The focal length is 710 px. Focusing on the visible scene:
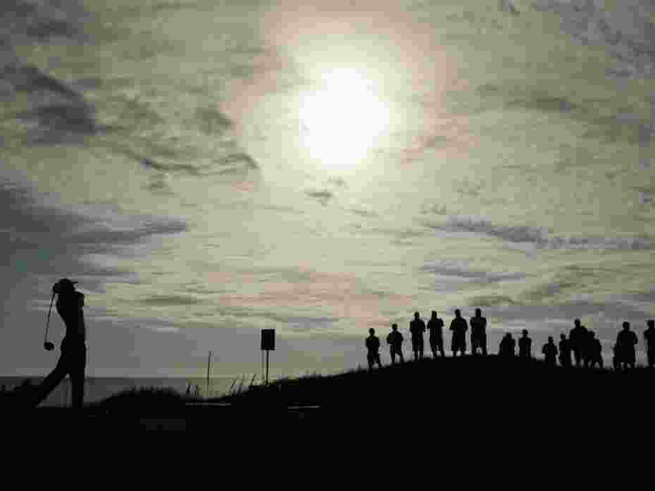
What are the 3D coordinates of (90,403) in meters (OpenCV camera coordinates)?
(-9.24, 6.17, 27.47)

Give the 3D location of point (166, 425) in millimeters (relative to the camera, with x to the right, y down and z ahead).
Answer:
(-2611, 2929, 11470)

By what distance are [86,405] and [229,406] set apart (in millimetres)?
13389

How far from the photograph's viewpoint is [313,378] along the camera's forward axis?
3781cm

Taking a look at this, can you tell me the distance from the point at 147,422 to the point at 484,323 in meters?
22.7

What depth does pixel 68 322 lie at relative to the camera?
41.3 ft

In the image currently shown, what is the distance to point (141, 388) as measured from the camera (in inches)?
1073

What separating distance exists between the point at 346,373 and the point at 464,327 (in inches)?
346

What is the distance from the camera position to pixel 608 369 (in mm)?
33174

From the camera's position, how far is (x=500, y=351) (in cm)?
3633

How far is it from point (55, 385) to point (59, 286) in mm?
1780

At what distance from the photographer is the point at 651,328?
2982 centimetres

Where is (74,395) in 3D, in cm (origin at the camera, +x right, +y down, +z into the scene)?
(-441, 262, 1229)

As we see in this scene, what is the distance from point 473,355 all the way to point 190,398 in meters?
13.9

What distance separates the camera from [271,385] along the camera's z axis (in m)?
32.4

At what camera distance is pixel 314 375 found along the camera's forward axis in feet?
133

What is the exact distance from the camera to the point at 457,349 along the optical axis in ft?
107
